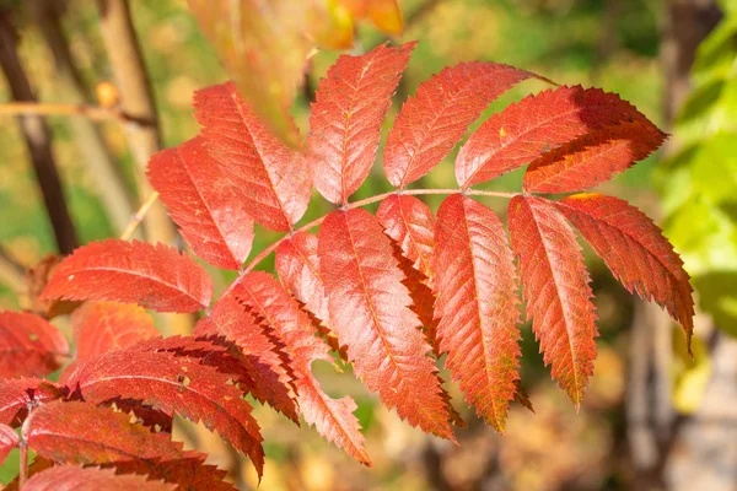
1. Could you tell me how long the red leaflet at pixel <477, 305> is in the real world in inches? Digits only.
2
2. closer to camera: the brown twig at pixel <139, 216> or the red leaflet at pixel <477, 305>?
red leaflet
